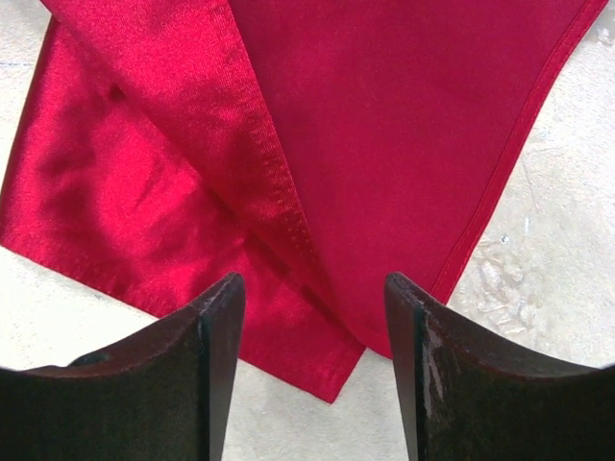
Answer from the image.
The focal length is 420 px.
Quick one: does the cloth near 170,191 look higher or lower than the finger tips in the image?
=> higher
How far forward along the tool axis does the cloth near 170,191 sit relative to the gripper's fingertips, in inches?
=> 1.6
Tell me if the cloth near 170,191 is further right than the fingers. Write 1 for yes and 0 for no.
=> 0
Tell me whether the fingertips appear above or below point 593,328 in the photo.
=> above
